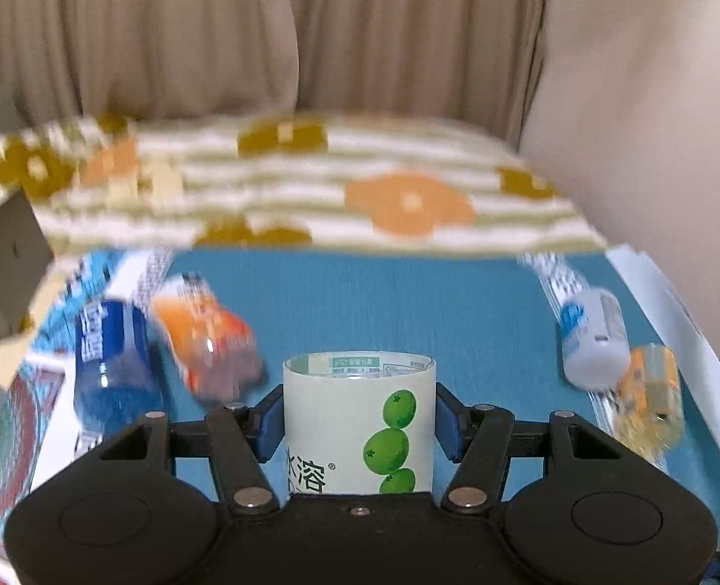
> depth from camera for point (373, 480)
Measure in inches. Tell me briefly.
Looking through the camera, point (373, 480) is about 4.2 in away.
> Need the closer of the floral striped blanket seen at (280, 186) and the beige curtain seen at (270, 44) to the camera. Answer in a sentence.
In the depth comparison of the floral striped blanket seen at (280, 186) and the beige curtain seen at (270, 44), the closer one is the floral striped blanket.
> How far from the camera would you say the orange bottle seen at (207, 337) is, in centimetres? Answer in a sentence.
The camera is separated from the orange bottle seen at (207, 337) by 21.1 cm.
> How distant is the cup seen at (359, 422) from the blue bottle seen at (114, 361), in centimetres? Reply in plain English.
Straight-line distance, the blue bottle seen at (114, 361) to the cup seen at (359, 422): 17.5 cm.
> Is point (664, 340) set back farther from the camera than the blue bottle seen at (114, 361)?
Yep
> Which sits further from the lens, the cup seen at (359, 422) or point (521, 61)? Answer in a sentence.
Between point (521, 61) and the cup seen at (359, 422), the one lying at greater depth is point (521, 61).
